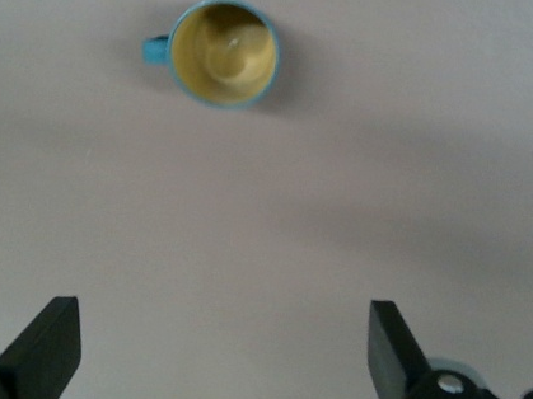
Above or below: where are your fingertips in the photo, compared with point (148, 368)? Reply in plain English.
The fingertips appear above point (148, 368) in the photo.

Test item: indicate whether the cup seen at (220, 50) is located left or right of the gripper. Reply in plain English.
The lateral correction needed for the cup seen at (220, 50) is to the left.

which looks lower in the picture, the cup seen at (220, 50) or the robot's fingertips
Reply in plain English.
In the picture, the robot's fingertips appear lower than the cup seen at (220, 50).

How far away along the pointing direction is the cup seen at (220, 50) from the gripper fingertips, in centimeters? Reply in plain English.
The axial distance from the jaws to the cup seen at (220, 50) is 30.7 centimeters.

